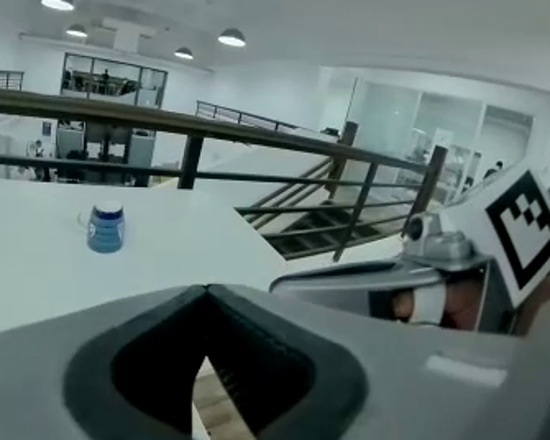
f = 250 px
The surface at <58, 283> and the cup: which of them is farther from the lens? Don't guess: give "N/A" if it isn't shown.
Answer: My answer is the cup.
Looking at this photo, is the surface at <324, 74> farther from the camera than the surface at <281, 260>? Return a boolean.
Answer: true
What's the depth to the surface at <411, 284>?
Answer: Close to 146mm.
